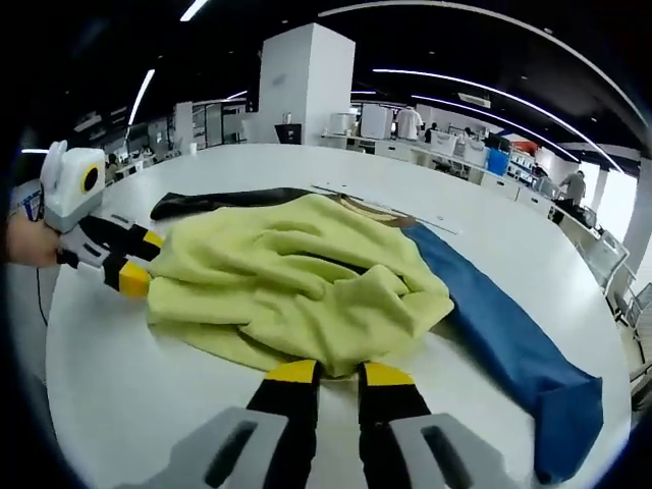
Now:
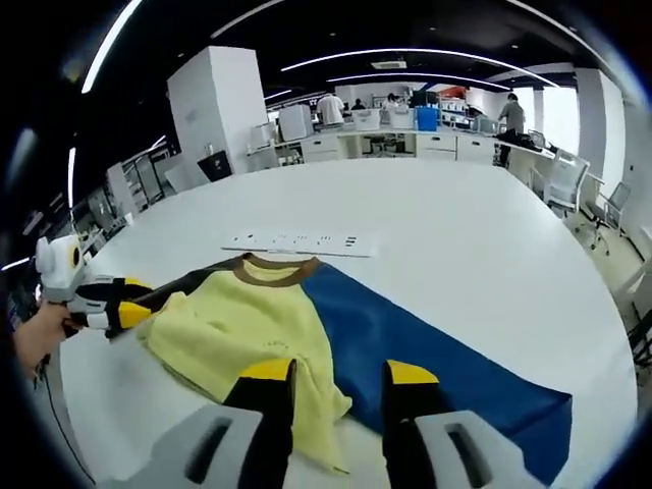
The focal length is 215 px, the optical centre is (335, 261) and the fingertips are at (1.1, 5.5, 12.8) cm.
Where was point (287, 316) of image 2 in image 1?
[391, 243]
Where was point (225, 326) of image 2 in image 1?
[325, 234]
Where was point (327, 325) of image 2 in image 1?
[427, 260]
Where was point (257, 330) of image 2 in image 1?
[359, 245]
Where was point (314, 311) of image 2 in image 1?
[416, 248]
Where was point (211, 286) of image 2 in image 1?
[310, 204]
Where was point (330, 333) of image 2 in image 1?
[431, 266]
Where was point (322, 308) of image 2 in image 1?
[422, 248]
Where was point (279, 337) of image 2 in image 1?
[381, 257]
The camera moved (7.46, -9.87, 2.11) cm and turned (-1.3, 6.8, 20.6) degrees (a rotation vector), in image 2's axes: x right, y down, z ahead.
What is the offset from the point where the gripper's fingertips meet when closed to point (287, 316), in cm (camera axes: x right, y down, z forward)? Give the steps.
Same point in image 1: (391, 243)
Lens distortion: small
Without the rotation = (391, 243) rotated by (1.3, -6.8, -20.6) degrees = (355, 225)
Shift in y = 225 - 316 = -91 px
Pixels from centre = 225 - 261 = -36 px
Depth = (focal length * move down - pixels from centre * move ahead) / shift = (215 * (-9.87) - (-36) * 2.11) / (-91) = (-2122.05 - (-75.96)) / (-91) = -2046.09 / (-91) = 22.5 cm
Right of the camera ~ -5.2 cm
Down from the camera ~ 6.0 cm
From the fingertips = (right, down, depth) - fingertips = (-5.2, 6.0, 22.5) - (1.1, 5.5, 12.8) = (-6.3, 0.5, 9.7) cm
Is that point where the fingertips would close? no
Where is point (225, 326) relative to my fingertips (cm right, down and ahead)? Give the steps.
Same point in image 1: (325, 234)
Lens distortion: too large to triangulate
Depth ~ 21.5 cm
Right of the camera ~ -12.6 cm
Down from the camera ~ 7.5 cm
From the fingertips = (right, down, depth) - fingertips = (-12.6, 7.5, 21.5) - (1.1, 5.5, 12.8) = (-13.7, 2.0, 8.7) cm
Is that point where the fingertips would close? no
